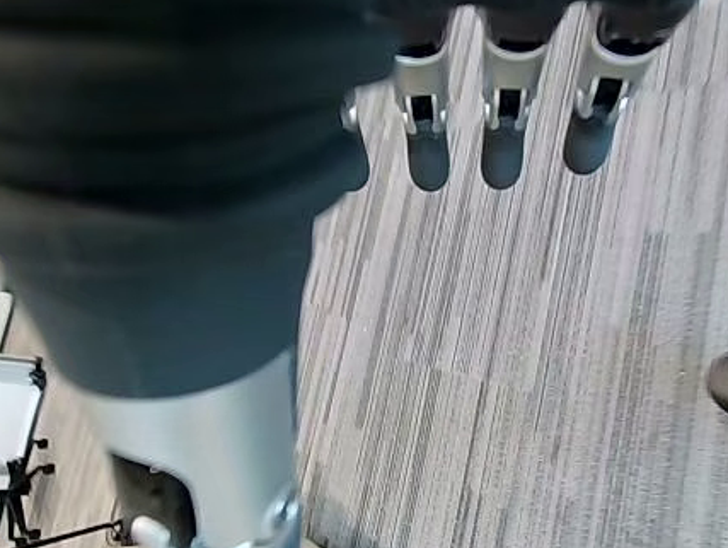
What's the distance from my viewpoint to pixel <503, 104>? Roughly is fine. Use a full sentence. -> From the viewpoint of this photo, pixel <503, 104> is 0.15 m away.
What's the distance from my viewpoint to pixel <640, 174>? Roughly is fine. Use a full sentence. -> From the viewpoint of this photo, pixel <640, 174> is 0.68 m away.
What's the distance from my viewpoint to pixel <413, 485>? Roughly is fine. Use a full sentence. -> From the viewpoint of this photo, pixel <413, 485> is 0.86 m away.
